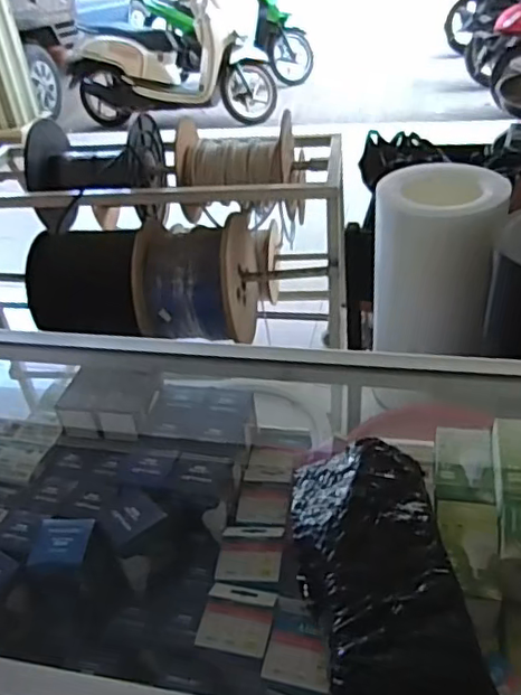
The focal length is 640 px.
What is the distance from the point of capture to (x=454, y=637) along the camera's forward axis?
336 mm

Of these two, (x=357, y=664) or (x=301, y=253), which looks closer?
(x=357, y=664)

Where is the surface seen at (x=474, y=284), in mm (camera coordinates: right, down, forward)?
(344, -98, 1038)

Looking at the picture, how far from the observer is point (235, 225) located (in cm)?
164.3

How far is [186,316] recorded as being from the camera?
1639 millimetres

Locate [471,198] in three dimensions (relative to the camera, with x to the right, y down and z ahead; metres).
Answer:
(0.356, -0.248, 1.102)

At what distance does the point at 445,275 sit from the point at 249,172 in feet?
2.646

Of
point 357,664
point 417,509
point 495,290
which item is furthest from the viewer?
point 495,290

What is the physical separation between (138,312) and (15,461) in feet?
3.247

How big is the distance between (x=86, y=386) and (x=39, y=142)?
133.7cm

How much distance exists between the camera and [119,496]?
622mm

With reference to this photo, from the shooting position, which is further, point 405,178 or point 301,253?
point 301,253

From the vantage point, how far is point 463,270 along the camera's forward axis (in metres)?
1.044

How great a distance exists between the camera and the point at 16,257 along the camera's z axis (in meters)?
1.861

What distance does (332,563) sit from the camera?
0.376 meters

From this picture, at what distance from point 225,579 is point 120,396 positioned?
0.727 ft

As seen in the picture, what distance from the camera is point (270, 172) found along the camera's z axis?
5.543 ft

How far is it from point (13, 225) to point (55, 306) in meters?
0.287

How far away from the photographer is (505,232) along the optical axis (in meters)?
0.989

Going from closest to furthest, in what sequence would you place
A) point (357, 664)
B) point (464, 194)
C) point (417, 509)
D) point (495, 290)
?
point (357, 664) → point (417, 509) → point (495, 290) → point (464, 194)

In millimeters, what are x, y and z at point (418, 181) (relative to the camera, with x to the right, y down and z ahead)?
(268, -276, 1104)

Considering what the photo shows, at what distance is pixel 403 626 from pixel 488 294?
765 millimetres

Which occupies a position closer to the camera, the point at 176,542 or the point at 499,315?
the point at 176,542
